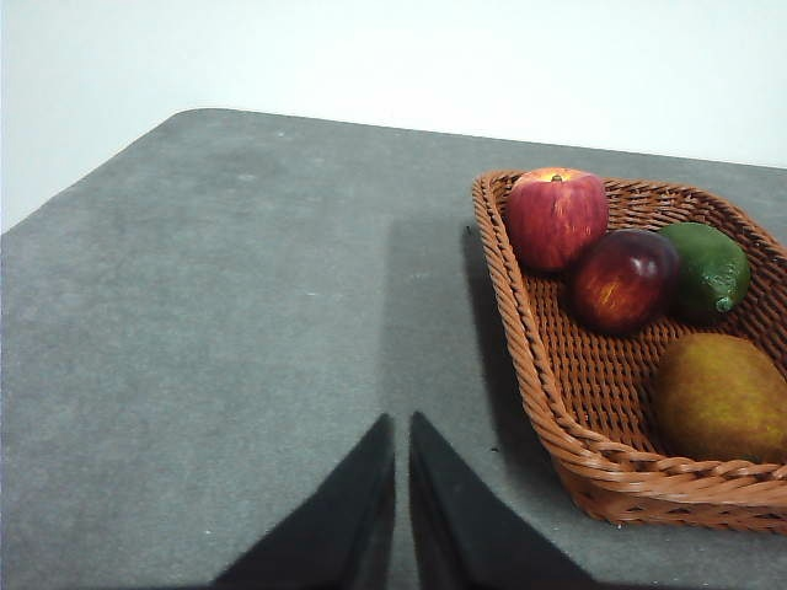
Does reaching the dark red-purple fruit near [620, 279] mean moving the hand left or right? right
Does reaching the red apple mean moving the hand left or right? right
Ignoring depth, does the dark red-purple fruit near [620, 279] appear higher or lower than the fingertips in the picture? higher
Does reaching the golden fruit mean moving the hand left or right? right
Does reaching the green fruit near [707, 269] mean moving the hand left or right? right
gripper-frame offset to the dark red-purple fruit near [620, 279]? right by 12.2 cm; down by 3.1 cm; forward by 19.5 cm
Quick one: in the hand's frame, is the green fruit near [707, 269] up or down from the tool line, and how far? down by 3.3 cm
